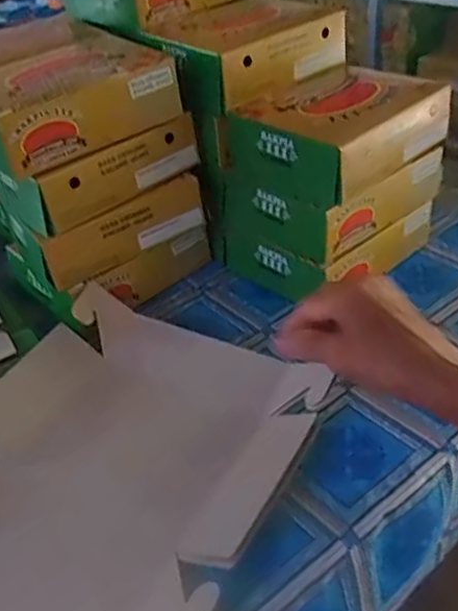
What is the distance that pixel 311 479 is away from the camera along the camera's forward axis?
0.44m

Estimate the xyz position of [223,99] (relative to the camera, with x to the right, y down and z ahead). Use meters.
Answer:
(-0.005, -0.177, 0.551)

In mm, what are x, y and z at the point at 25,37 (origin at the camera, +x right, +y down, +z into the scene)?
(-207, -273, 648)

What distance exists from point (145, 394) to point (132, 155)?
20.3 cm

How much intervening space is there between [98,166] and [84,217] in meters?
0.04

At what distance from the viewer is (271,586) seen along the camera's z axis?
0.39 meters

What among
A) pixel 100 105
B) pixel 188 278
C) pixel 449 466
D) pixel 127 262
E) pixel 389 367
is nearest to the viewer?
pixel 389 367

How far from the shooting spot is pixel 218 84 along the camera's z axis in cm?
54.5

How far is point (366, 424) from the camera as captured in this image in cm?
47.2

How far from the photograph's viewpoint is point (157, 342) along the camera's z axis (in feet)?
1.83

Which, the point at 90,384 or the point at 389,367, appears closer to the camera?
the point at 389,367

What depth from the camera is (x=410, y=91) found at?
1.829 ft

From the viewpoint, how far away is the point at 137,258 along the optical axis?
0.58 meters

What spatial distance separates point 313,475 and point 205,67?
1.125 feet

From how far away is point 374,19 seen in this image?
3.683 ft

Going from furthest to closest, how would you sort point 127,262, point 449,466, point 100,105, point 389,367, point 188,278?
point 188,278 → point 127,262 → point 100,105 → point 449,466 → point 389,367

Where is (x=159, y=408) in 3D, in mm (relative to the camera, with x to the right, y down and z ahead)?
(-59, 87, 549)

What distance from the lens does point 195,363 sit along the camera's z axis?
0.56 m

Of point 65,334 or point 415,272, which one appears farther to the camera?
point 415,272

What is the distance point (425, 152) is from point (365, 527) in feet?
1.09

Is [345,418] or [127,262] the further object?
[127,262]

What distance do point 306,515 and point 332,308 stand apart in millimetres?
136

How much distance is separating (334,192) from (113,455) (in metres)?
0.28
